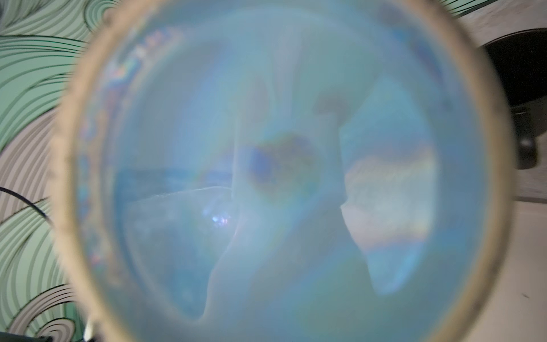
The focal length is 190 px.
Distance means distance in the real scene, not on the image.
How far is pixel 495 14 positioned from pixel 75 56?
901 millimetres

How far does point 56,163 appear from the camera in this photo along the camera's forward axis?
0.130 m

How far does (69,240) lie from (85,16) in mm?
662

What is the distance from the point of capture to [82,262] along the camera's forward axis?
125 millimetres

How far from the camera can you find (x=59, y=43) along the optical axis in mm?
466

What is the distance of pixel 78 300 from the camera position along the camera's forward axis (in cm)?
11.3

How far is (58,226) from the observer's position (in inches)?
5.05

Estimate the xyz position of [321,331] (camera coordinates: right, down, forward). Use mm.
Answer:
(27, 95, 121)

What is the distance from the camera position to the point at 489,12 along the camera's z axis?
338 mm

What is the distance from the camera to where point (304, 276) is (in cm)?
13.3

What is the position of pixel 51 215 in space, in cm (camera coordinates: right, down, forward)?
(-15.0, 2.9, 12.7)

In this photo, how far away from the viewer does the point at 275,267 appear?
0.440 ft

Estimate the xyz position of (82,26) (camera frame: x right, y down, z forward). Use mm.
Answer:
(-505, -343, 494)

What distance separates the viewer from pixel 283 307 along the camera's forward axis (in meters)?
0.121
